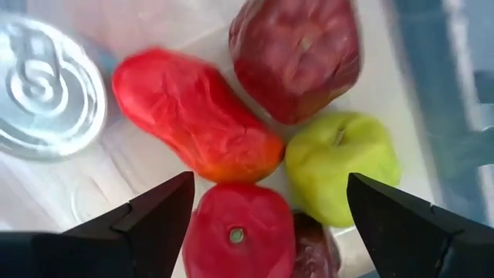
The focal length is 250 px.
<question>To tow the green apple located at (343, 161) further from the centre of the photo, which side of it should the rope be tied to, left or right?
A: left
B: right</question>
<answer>B</answer>
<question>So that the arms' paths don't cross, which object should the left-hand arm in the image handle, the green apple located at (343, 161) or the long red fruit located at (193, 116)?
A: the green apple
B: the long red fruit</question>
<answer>B</answer>
